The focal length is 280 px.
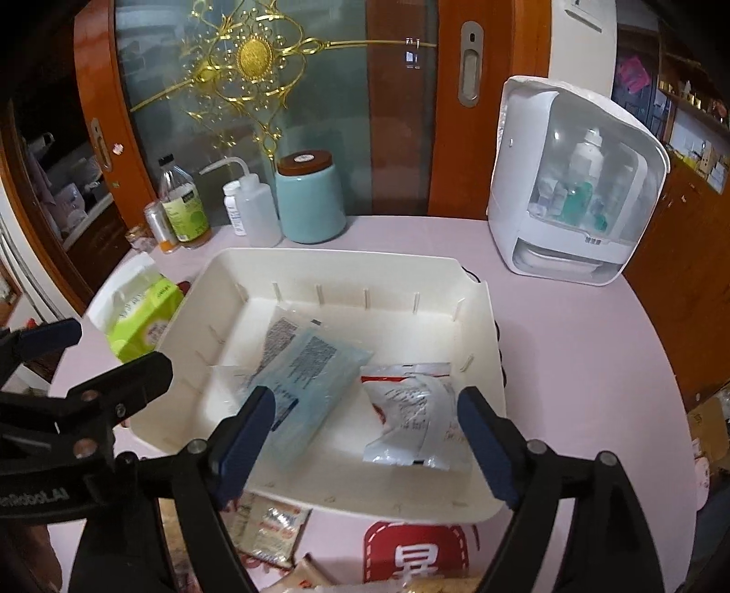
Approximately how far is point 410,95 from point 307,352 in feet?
1.432

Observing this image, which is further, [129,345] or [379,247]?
[379,247]

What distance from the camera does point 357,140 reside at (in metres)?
0.435

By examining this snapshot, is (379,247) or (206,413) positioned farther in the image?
(379,247)

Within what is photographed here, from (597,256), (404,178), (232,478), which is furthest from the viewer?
(404,178)

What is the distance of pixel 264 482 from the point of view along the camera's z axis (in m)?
0.220

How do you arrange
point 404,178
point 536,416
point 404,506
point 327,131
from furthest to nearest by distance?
point 404,178, point 327,131, point 536,416, point 404,506

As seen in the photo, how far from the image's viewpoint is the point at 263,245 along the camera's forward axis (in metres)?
0.451

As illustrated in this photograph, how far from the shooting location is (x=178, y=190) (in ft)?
1.266

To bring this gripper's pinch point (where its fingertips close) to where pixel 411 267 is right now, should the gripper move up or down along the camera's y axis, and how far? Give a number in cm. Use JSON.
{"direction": "up", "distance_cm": 8.7}

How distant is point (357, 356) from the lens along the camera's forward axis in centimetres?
30.0

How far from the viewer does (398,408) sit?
0.237 m

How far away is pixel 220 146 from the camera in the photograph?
1.401ft

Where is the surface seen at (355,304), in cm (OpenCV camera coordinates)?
(-1.4, -1.3, 35.2)

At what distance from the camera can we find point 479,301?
270 mm

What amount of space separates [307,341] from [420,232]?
11.39 inches

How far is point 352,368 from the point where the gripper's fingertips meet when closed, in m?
0.160

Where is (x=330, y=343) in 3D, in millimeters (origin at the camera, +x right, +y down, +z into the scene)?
(-38, 32, 296)

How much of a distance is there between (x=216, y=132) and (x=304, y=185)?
0.860ft

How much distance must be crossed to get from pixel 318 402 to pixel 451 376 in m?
0.144

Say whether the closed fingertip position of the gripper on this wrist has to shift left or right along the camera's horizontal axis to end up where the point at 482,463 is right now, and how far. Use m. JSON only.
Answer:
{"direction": "right", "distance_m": 0.039}

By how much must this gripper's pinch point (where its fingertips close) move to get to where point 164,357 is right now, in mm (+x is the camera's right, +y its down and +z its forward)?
(-86, -18, -35)

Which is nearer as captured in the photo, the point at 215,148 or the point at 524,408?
the point at 524,408

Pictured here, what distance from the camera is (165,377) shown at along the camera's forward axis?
9.3cm

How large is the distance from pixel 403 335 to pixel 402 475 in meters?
0.160

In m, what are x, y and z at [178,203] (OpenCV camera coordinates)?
(-0.340, -0.200, 0.392)

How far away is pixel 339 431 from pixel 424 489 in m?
0.100
